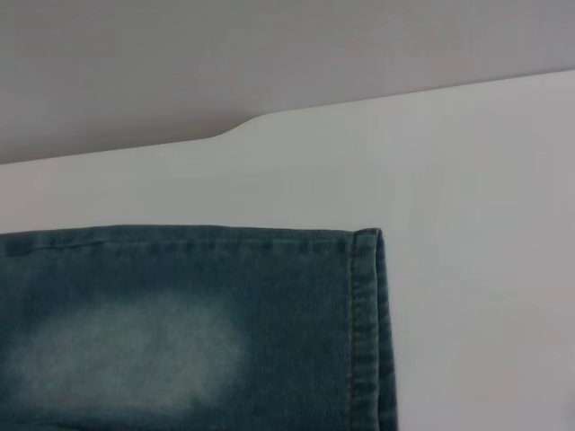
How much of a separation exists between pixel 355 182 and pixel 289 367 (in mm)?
156

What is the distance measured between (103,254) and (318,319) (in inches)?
7.22

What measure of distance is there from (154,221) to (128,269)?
0.049m

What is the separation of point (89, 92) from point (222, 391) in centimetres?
30.1

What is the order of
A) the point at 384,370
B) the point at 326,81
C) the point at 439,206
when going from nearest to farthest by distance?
the point at 384,370 → the point at 439,206 → the point at 326,81

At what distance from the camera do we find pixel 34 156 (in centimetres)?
55.8

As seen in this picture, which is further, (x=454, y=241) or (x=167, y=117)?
(x=167, y=117)

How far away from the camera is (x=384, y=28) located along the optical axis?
42.4 centimetres

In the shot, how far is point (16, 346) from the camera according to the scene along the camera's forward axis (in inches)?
15.04

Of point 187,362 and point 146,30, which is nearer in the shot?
point 187,362

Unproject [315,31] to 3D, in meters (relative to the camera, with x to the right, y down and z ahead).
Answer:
(0.017, -0.145, 0.428)

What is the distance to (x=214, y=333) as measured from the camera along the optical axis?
0.353 m

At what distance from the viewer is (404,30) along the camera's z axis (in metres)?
0.424

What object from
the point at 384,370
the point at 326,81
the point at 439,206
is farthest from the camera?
the point at 326,81

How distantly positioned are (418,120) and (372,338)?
20.1 cm

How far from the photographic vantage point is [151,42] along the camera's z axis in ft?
1.444

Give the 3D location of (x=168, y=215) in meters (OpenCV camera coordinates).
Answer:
(-0.100, -0.001, 0.437)

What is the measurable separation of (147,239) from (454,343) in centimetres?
23.8

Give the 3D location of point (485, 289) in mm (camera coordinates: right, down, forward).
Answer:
(117, 44, 333)

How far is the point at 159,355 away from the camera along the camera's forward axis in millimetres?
352

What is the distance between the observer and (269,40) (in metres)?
0.435

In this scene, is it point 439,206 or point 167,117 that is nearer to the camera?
point 439,206

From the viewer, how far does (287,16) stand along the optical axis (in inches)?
16.46
